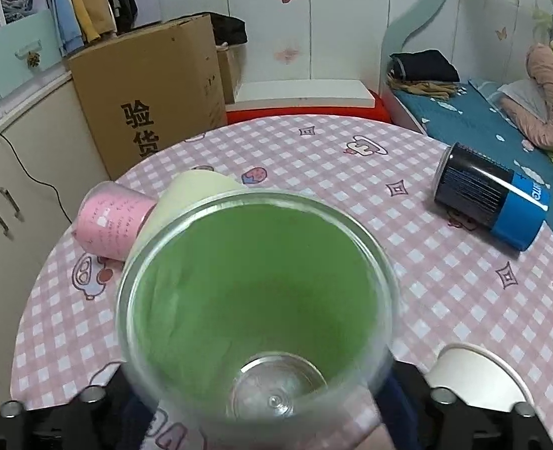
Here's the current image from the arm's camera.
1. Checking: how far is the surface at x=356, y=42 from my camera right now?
approximately 53.5 in
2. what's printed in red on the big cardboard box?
the printing is black, not red
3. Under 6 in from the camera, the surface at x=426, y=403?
yes
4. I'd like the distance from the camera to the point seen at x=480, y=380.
approximately 4.1 in
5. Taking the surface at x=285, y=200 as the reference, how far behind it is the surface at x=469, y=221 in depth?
approximately 7.0 in
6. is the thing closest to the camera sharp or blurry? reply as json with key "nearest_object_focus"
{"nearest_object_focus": "blurry"}
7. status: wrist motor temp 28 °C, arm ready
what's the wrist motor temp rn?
28 °C
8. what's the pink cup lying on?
It's on the checkered tablecloth.
